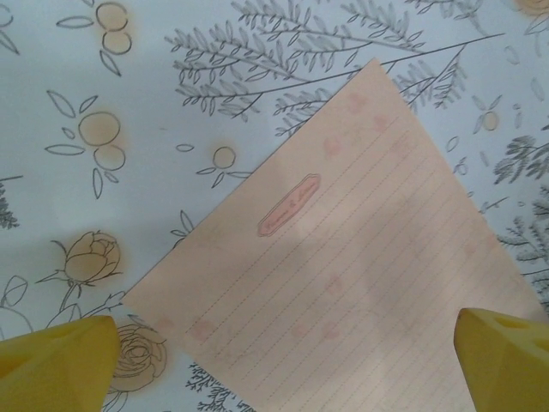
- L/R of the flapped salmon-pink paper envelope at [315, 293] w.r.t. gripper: Right
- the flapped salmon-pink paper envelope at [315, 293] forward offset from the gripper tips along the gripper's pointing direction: 4.3cm
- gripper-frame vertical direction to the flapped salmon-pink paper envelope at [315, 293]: Down
